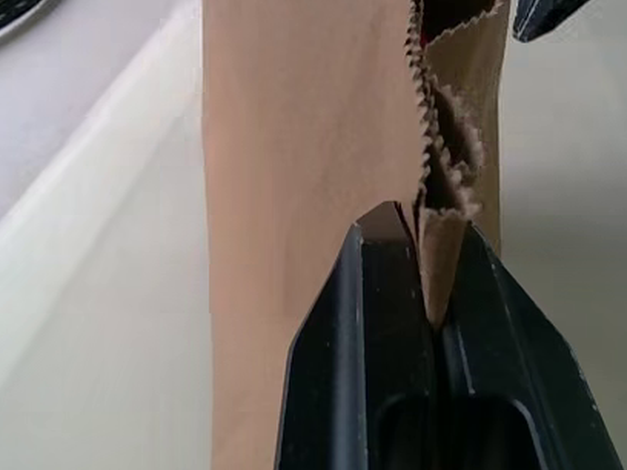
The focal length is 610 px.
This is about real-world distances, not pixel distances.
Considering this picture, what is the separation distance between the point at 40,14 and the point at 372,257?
511mm

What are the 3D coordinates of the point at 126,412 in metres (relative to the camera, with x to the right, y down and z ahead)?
(-0.067, 0.064, 0.229)

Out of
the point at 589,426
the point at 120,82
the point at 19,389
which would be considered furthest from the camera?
the point at 120,82

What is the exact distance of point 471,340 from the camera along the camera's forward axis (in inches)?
2.52

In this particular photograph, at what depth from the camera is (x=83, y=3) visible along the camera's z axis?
19.89 inches

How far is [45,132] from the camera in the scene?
368 millimetres

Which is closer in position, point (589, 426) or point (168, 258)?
point (589, 426)

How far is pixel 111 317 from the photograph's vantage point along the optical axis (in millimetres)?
262

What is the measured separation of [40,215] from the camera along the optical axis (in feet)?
1.028

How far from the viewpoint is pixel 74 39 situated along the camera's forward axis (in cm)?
45.8

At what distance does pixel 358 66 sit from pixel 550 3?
0.190m

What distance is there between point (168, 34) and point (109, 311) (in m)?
0.266

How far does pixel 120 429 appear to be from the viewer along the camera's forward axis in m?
0.224

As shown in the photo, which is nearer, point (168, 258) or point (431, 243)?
point (431, 243)

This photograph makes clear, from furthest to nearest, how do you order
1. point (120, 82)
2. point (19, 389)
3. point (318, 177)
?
point (120, 82), point (19, 389), point (318, 177)

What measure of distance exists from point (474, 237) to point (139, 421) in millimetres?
183

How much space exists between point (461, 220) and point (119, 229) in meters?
0.258

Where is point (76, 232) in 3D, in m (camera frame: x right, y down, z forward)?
(-0.114, -0.001, 0.302)

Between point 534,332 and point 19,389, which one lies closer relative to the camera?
point 534,332

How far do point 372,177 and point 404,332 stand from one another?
0.035 m

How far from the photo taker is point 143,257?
28.7cm

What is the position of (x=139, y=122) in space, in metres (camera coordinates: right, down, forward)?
(-0.105, -0.068, 0.371)

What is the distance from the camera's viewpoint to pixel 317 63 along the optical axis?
0.109m
